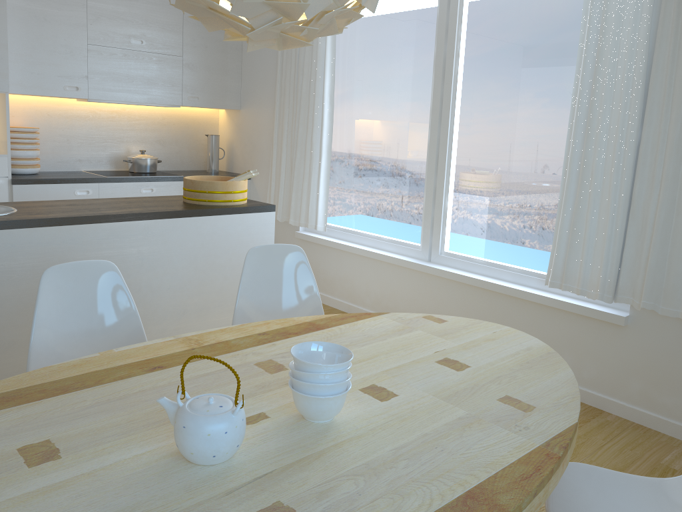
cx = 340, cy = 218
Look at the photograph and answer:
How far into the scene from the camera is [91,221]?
2790 millimetres

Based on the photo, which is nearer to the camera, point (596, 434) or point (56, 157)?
point (596, 434)

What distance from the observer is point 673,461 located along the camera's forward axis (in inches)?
106

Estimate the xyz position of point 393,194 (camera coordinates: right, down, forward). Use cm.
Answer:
(38, -18, 432)

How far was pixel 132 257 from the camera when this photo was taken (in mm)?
2951

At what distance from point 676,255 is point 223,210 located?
2.30m

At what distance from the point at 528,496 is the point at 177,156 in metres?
4.99

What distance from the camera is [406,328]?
209 centimetres

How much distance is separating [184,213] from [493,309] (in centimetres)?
193

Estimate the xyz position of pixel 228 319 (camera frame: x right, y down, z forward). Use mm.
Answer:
(-647, 577, 3397)

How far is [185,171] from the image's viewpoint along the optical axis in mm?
5622

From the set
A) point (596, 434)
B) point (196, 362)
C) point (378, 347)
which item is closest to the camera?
point (196, 362)

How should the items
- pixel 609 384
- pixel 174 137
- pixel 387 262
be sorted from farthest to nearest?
pixel 174 137 → pixel 387 262 → pixel 609 384

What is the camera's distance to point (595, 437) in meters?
2.86

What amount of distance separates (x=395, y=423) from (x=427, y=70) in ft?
9.99

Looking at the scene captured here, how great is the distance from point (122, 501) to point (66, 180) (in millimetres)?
3813

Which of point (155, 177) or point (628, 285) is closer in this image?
point (628, 285)

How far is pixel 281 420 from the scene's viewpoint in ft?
4.56

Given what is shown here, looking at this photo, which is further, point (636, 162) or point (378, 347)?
point (636, 162)

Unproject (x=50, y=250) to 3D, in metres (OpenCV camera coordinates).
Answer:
(-1.32, 0.14, 2.68)

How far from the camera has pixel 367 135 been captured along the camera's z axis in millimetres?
4471

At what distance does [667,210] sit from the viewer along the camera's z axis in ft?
9.13

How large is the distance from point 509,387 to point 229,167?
452 cm
